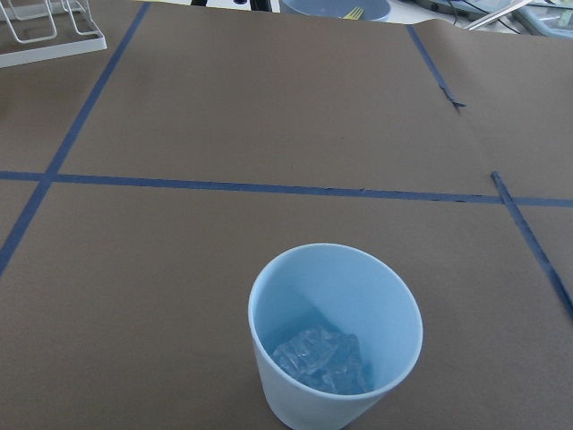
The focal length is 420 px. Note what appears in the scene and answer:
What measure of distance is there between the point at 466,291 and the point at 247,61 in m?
0.375

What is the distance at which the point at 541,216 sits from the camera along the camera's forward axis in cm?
36.9

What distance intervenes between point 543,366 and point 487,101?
34.3 centimetres

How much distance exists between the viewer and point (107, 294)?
27.6cm

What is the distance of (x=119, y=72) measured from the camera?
0.474 m

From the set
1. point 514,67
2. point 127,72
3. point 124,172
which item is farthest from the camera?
point 514,67

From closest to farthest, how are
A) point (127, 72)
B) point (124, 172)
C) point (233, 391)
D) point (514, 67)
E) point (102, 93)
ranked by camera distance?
point (233, 391), point (124, 172), point (102, 93), point (127, 72), point (514, 67)

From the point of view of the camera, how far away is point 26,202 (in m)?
0.325

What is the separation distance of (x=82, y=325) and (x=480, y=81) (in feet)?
1.738

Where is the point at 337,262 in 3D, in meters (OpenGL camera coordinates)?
(0.026, -0.024, -0.217)

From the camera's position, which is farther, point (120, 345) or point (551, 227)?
point (551, 227)

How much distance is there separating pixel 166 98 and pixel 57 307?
0.258 meters

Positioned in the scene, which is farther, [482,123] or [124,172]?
[482,123]

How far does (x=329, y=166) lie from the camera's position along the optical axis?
1.279 ft

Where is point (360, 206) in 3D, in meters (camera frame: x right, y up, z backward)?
(0.063, 0.009, -0.356)

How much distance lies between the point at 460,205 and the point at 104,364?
0.304 metres

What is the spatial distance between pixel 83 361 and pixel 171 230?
110 mm

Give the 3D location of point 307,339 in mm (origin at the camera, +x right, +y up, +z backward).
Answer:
(12, -69, -234)

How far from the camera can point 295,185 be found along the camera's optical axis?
0.367 m

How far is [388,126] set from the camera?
0.446 metres

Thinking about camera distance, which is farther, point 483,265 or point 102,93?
point 102,93

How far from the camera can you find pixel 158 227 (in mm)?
320

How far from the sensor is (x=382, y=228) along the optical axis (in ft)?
1.114
